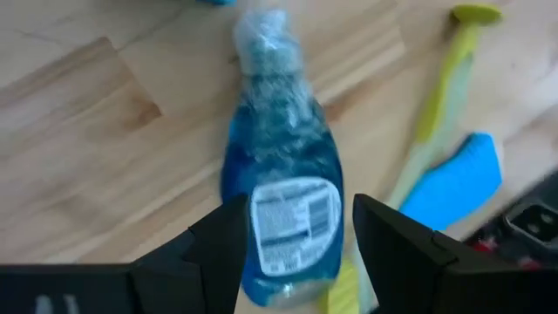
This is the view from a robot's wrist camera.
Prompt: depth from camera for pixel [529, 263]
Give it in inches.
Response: Roughly 11.0 inches from the viewpoint.

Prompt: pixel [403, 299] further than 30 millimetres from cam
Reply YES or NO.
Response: YES

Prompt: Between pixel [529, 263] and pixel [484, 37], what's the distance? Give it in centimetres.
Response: That's roughly 23.0 centimetres.

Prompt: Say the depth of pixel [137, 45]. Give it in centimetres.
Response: Estimated at 13.0 centimetres.

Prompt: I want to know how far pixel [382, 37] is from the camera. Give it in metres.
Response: Pixel [382, 37] sits about 0.176 metres away.

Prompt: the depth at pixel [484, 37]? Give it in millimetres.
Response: Maybe 208 millimetres.

